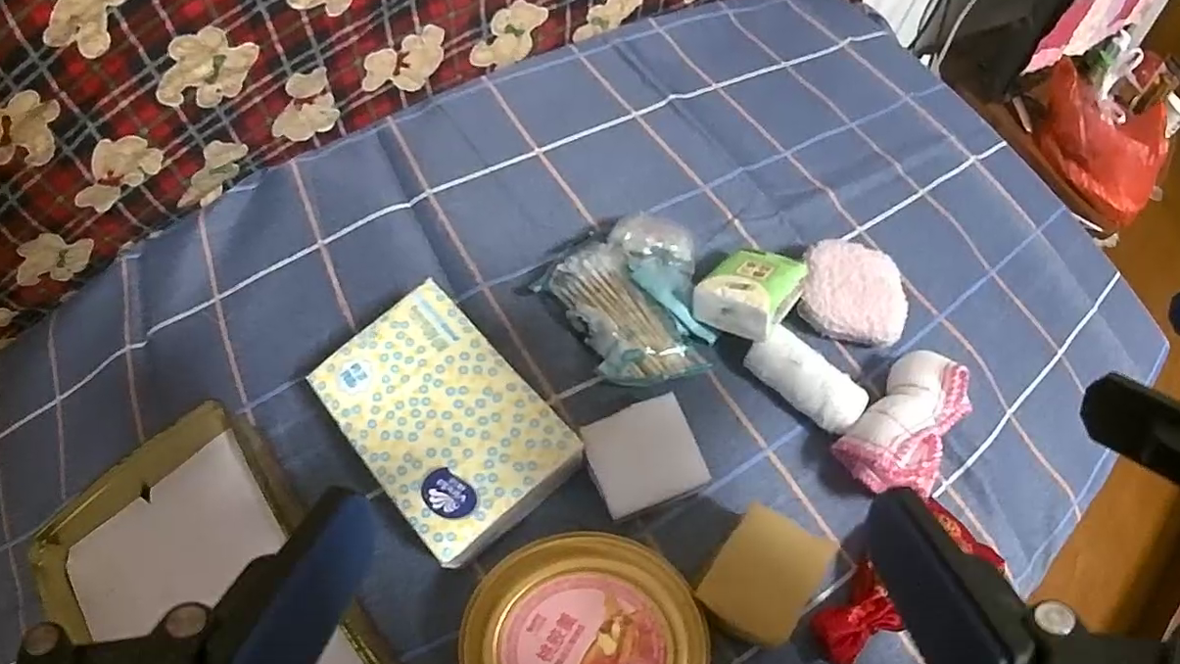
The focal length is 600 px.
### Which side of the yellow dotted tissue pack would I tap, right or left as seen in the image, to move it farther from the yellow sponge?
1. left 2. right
2.

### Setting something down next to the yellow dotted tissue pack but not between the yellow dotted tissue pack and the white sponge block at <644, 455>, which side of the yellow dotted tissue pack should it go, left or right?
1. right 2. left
2.

